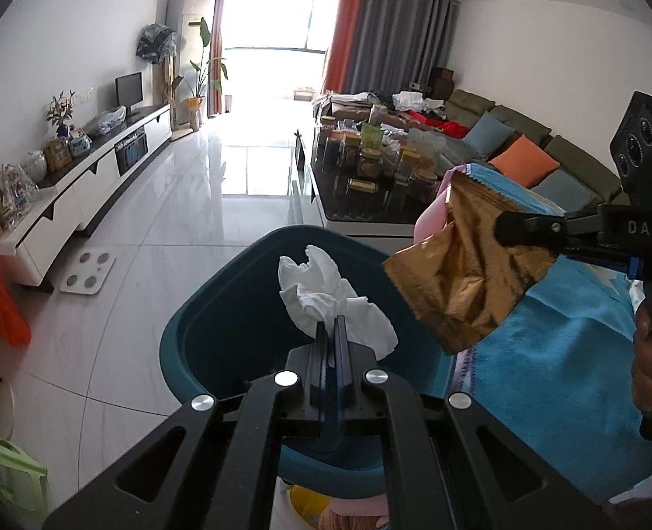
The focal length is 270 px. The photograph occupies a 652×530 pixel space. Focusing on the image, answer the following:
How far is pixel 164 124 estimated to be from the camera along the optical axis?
6.305 ft

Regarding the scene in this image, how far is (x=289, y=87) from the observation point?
3339 mm

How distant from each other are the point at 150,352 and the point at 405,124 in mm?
2469

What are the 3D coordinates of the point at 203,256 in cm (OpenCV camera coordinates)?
(-57.9, -3.7, 118.3)

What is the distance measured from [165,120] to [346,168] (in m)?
1.993

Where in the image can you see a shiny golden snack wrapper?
(461, 276)

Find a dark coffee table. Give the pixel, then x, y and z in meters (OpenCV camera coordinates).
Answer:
[369, 193], at (0.161, -0.263, 0.963)

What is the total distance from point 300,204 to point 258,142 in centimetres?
118.4

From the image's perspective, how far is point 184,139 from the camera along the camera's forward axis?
2280mm

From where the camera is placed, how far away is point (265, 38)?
105.75 inches

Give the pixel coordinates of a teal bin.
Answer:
(185, 337)

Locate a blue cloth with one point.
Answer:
[557,346]

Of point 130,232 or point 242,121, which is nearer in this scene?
point 130,232

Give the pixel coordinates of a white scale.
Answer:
(88,272)

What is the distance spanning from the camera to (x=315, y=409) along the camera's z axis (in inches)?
2.68

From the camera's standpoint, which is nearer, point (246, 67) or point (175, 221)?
point (175, 221)

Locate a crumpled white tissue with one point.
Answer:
[330, 300]

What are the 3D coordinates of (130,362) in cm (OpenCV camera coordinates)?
(-69.1, 35.2, 72.5)

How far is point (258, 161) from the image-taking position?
6.735ft

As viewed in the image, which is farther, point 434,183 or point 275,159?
point 275,159

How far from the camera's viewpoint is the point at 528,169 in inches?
59.47

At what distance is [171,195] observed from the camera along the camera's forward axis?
1523 millimetres

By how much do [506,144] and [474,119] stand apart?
23.91 inches
